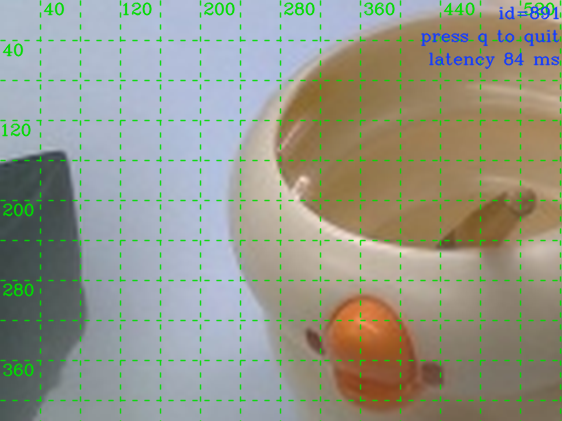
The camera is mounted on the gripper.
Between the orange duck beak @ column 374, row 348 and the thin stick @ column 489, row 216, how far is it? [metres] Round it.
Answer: 0.03 m.
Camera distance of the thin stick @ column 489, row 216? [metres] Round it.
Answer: 0.13 m.
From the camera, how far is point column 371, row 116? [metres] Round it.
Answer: 0.20 m.
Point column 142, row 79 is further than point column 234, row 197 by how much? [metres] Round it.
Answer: 0.22 m.
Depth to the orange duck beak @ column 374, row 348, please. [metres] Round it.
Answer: 0.14 m.
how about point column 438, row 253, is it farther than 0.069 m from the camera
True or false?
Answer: True.
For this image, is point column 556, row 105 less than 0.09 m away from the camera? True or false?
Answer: False.
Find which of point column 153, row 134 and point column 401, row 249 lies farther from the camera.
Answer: Point column 153, row 134.
